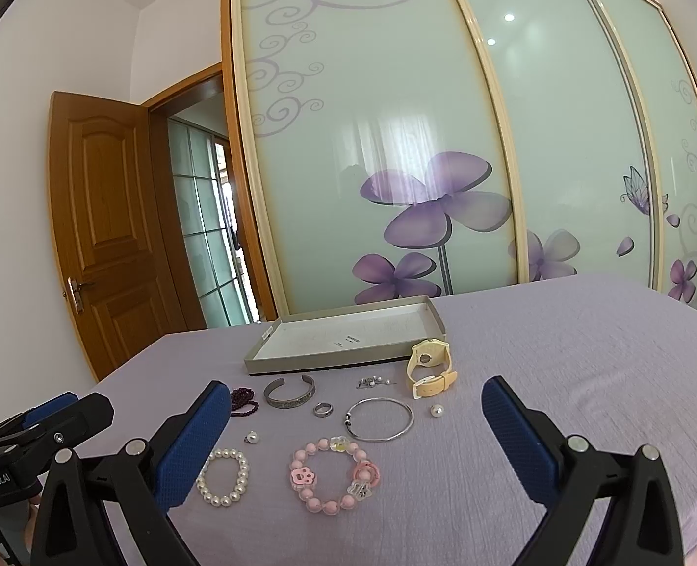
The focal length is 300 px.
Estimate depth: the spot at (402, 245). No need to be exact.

around 37 inches

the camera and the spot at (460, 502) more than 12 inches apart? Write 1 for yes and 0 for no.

0

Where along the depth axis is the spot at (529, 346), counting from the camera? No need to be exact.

around 14 inches

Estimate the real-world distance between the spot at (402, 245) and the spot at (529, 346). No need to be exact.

around 24 inches

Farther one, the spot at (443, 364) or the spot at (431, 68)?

the spot at (431, 68)

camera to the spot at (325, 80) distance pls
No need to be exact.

around 32 inches

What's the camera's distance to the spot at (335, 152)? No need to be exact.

around 35 inches

